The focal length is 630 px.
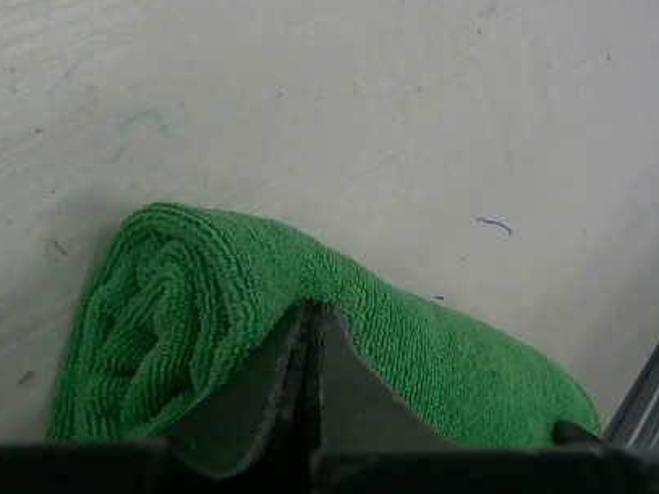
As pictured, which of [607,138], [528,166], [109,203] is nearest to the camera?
[109,203]

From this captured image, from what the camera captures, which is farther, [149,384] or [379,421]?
[149,384]

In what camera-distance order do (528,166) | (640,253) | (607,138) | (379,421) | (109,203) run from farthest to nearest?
(640,253)
(607,138)
(528,166)
(109,203)
(379,421)

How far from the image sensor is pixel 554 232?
284 millimetres

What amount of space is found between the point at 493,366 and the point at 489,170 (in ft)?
0.338

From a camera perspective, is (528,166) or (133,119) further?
(528,166)

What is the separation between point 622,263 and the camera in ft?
1.078

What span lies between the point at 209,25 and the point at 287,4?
0.029m

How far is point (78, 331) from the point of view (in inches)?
5.86

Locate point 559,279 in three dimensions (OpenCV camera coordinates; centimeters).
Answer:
(10.5, 1.5, 28.7)

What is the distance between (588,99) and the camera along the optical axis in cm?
30.5

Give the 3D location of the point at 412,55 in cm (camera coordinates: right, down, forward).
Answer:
(3.0, -6.9, 22.2)

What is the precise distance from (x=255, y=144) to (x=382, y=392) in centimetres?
10.4

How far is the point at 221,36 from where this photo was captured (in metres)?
0.172

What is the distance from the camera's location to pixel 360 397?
0.091 m

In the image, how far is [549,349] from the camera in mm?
282

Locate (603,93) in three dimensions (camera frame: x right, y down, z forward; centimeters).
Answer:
(14.1, -7.9, 31.4)

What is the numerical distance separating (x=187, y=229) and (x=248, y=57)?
65 millimetres

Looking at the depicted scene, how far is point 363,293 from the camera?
15.2cm

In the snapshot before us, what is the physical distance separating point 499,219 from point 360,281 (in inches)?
4.78

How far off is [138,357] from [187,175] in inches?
1.91

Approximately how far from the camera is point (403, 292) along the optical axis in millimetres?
165

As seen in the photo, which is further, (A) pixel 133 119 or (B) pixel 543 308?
(B) pixel 543 308
